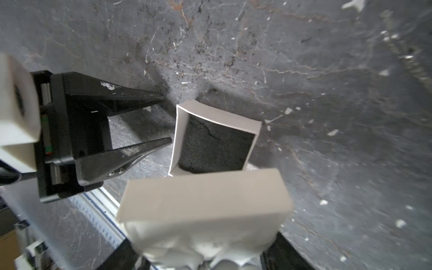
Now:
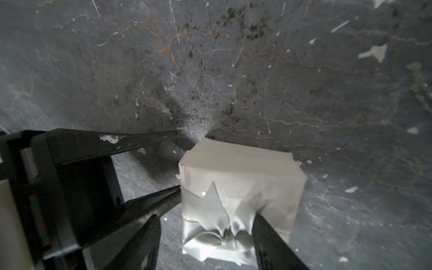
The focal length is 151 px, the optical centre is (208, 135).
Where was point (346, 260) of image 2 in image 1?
[326, 202]
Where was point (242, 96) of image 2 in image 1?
[243, 48]
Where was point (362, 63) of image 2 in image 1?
[345, 12]
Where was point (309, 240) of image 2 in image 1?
[295, 186]
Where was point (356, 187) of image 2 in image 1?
[337, 130]
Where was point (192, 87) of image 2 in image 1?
[198, 41]
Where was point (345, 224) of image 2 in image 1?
[326, 167]
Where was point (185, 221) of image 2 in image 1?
moved
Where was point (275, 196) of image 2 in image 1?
moved
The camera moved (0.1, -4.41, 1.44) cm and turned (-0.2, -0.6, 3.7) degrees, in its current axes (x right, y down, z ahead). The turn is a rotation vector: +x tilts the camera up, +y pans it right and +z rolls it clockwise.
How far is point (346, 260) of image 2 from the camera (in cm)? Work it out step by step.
Match in image 1: (326, 202)
Lens distortion: small, but non-square pixels can throw off triangulation
Depth ≈ 12.1 cm
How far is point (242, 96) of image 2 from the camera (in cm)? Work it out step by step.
Match in image 1: (243, 48)
Lens distortion: small, but non-square pixels can throw off triangulation
Depth ≈ 11.4 cm
